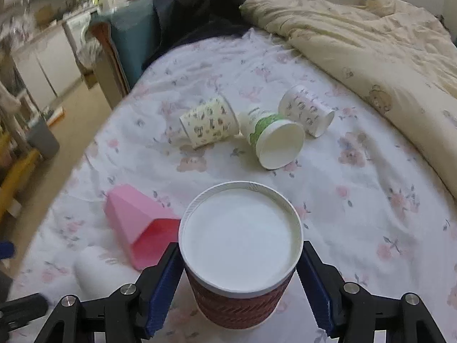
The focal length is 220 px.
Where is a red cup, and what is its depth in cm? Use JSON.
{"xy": [239, 273], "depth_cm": 8.8}
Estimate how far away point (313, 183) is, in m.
0.284
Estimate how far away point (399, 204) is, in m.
0.243
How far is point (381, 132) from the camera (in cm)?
31.7
